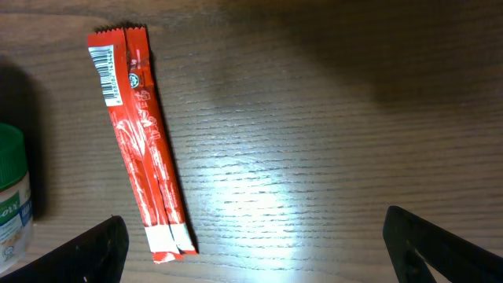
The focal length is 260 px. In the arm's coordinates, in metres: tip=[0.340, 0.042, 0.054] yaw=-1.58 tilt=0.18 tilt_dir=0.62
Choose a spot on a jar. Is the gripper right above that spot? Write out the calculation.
Jar: pixel (16, 219)
Spot straight below the gripper: (261, 167)
Gap right in the image ~ -0.152 m
Gap up in the image ~ -0.032 m
Image right, in the arm's axes = (cos(yaw), sin(yaw)) = (cos(-1.58), sin(-1.58)) = (-0.009, -1.000)
Image up, in the arm's axes = (-sin(yaw), cos(yaw)) = (1.000, -0.009)
Move = gap right * image right + gap up * image up = -0.152 * (-0.009, -1.000) + (-0.032) * (1.000, -0.009) = (-0.031, 0.152) m
New position = tip + move = (0.340, 0.042) + (-0.031, 0.152) = (0.309, 0.194) m
Distance to move = sqrt((-0.031)**2 + 0.152**2) = 0.155 m
Lined up (within 0.02 m)? 0.155 >= 0.02, so no
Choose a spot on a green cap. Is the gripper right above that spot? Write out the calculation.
Green cap: pixel (12, 154)
Spot straight below the gripper: (261, 167)
Gap right in the image ~ -0.148 m
Gap up in the image ~ 0.010 m
Image right, in the arm's axes = (cos(yaw), sin(yaw)) = (cos(-1.58), sin(-1.58)) = (-0.009, -1.000)
Image up, in the arm's axes = (-sin(yaw), cos(yaw)) = (1.000, -0.009)
Move = gap right * image right + gap up * image up = -0.148 * (-0.009, -1.000) + 0.010 * (1.000, -0.009) = (0.011, 0.148) m
New position = tip + move = (0.340, 0.042) + (0.011, 0.148) = (0.351, 0.190) m
Distance to move = sqrt(0.011**2 + 0.148**2) = 0.148 m
Lined up (within 0.02 m)? 0.148 >= 0.02, so no
